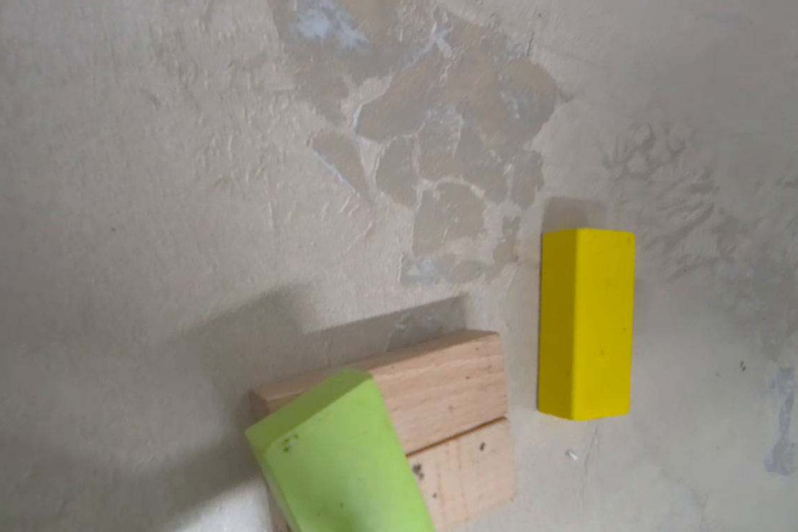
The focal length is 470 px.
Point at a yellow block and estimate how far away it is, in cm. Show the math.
Pixel: (588, 261)
Opposite edges: (540, 324), (632, 326)
Apparent size = √((632 − 540)² + (326 − 324)²) = 92 px
True size ≈ 3.3 cm
Distance = focal length × true size / apparent size = 470 × 3.3 / 92 = 16.9 cm
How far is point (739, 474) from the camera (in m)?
0.234
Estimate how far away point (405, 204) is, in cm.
14.3
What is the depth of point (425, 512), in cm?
11.5
